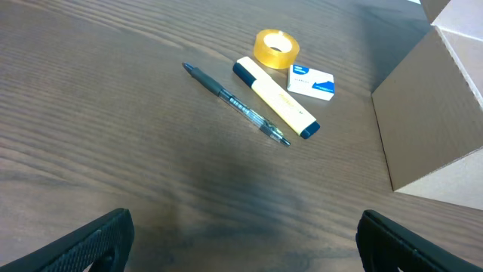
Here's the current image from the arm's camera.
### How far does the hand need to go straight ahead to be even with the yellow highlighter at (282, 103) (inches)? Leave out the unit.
6.8

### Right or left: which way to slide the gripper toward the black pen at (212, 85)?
left

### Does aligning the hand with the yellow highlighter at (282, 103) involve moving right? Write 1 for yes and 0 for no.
1

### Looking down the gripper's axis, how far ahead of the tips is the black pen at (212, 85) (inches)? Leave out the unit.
7.1

